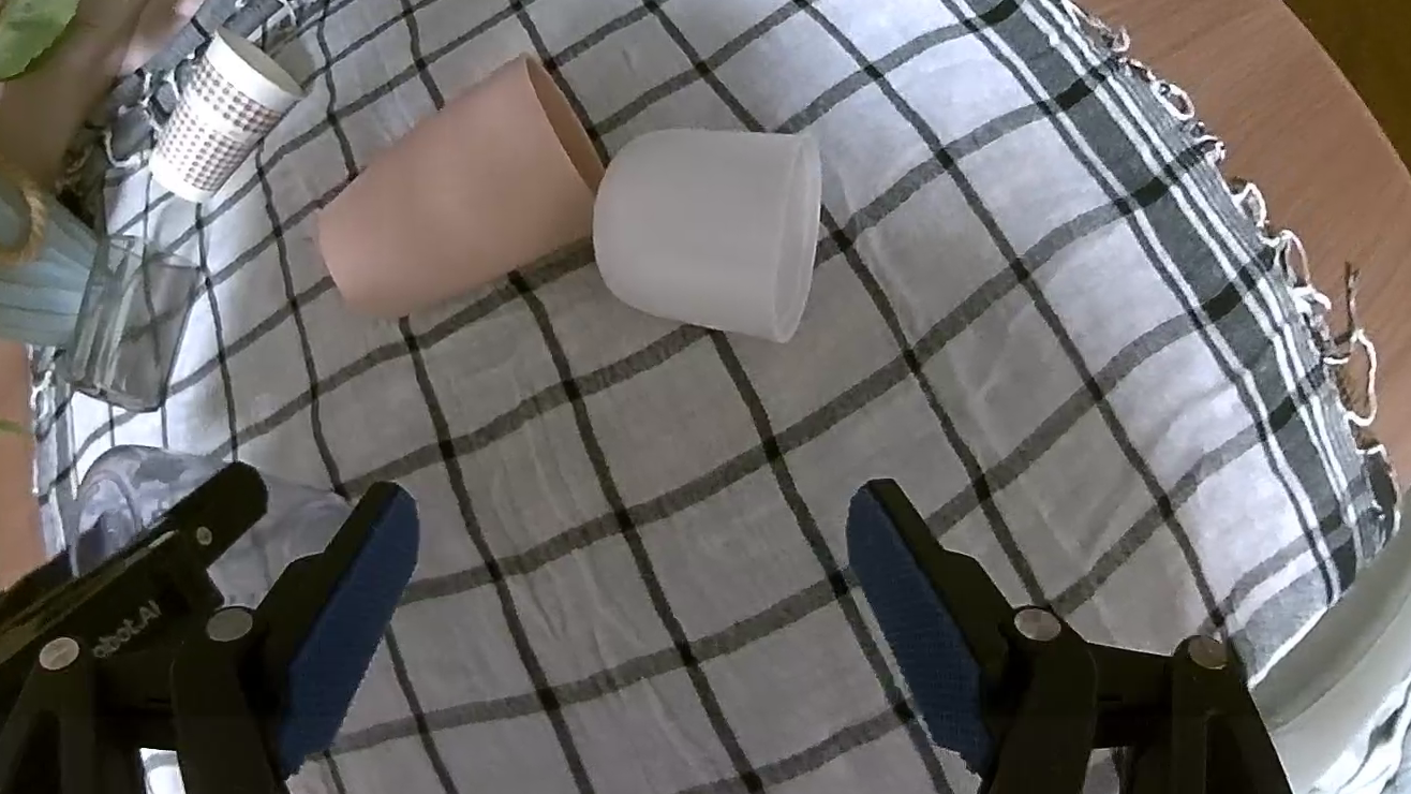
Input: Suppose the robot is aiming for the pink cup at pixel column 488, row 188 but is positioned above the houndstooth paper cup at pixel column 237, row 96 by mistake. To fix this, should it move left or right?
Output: Right.
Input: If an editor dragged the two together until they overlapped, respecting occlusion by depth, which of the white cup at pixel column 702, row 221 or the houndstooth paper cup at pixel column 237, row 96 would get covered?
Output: The houndstooth paper cup.
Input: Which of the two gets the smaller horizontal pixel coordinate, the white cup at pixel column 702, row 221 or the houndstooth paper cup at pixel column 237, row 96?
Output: The houndstooth paper cup.
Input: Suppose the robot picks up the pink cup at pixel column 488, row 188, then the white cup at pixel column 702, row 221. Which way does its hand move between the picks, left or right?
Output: Right.
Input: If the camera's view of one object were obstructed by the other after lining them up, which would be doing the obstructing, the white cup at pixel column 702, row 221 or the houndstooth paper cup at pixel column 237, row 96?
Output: The white cup.
